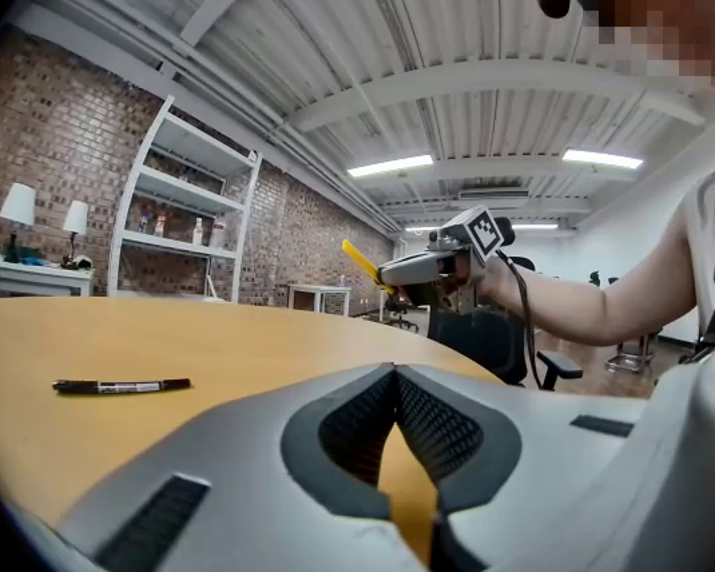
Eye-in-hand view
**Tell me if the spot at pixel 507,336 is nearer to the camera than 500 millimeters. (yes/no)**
no

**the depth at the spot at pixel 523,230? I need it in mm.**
3715 millimeters

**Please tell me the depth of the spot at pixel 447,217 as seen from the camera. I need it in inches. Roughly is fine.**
165 inches

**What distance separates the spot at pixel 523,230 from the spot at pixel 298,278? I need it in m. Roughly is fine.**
4.95 meters

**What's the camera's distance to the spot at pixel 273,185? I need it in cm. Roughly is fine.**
246 centimeters

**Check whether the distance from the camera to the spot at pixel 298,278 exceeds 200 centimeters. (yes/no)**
yes

